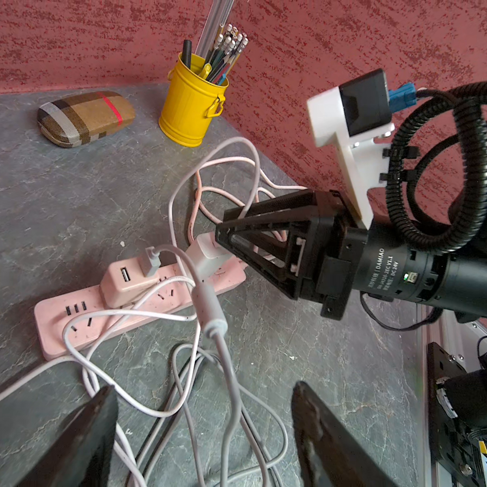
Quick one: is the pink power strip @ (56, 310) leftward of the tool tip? yes
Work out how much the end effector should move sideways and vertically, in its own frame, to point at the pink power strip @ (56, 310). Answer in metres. left 0.123, down 0.063
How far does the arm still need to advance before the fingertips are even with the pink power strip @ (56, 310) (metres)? 0.118
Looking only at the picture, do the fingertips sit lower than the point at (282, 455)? no
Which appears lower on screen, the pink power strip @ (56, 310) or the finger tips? the finger tips
